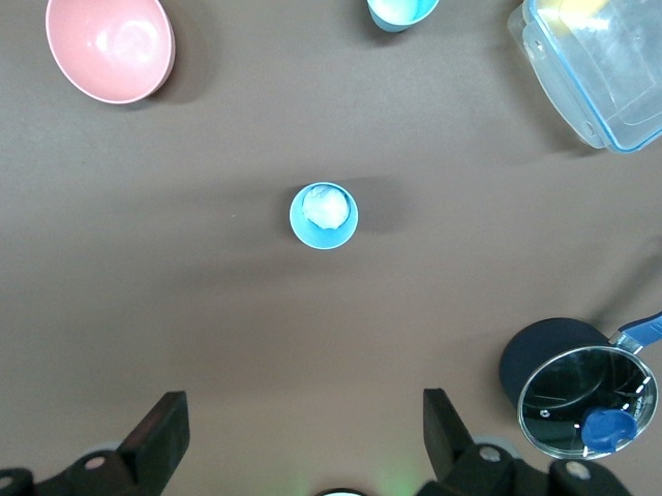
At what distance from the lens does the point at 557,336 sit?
1.728 ft

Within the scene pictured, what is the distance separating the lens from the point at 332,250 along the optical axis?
0.54m

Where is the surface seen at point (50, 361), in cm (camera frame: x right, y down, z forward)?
(-44.1, 17.4, 61.6)

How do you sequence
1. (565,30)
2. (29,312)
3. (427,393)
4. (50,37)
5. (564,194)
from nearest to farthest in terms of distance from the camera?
(427,393) → (565,30) → (50,37) → (564,194) → (29,312)

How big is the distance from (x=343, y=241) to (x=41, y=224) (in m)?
0.42

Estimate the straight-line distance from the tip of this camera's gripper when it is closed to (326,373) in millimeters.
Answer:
457

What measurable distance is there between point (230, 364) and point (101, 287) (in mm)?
216

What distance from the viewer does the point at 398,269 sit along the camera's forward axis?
0.55m

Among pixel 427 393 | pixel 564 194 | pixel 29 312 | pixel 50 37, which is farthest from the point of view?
pixel 29 312

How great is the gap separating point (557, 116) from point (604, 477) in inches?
19.31

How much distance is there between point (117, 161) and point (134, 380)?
0.34m

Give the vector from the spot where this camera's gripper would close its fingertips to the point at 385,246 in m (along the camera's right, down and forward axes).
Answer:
(0.080, -0.064, 0.376)

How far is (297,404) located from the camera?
0.62 m

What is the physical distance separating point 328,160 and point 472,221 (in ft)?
0.67

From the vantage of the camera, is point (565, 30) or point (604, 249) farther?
point (604, 249)

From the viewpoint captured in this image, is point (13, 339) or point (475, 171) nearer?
point (475, 171)

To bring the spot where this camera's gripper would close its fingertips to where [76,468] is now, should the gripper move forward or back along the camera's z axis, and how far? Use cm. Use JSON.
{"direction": "back", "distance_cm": 6.2}

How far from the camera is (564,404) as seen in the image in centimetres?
56.8

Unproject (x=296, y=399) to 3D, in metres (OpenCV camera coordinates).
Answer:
(-0.058, 0.233, 0.620)

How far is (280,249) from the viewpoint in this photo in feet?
1.79

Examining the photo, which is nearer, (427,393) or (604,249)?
(427,393)

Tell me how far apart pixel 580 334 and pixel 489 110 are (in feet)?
1.04

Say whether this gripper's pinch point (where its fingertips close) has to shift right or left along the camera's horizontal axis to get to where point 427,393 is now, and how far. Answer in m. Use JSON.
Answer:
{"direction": "right", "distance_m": 0.044}

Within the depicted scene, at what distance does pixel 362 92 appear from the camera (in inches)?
18.99

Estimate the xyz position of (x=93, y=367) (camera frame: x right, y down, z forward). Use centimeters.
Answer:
(-37.4, 18.3, 61.7)

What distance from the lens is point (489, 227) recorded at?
1.723 ft

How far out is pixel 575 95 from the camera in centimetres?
41.8
